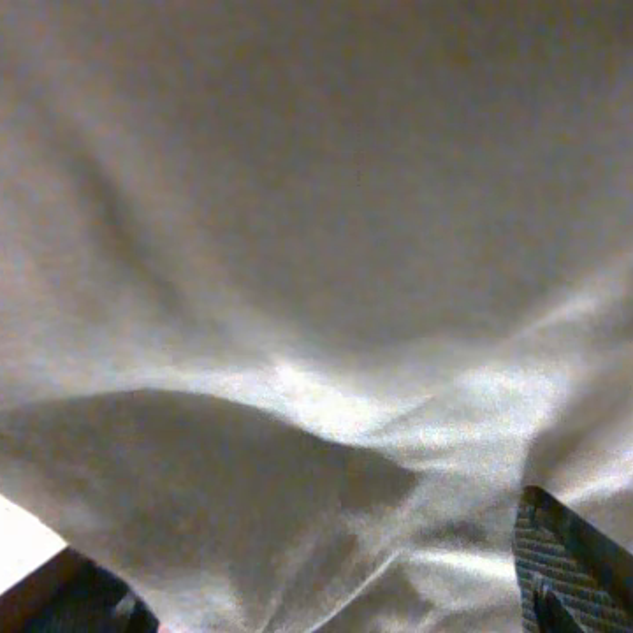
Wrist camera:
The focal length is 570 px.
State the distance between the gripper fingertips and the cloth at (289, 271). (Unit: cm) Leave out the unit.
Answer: 4.4
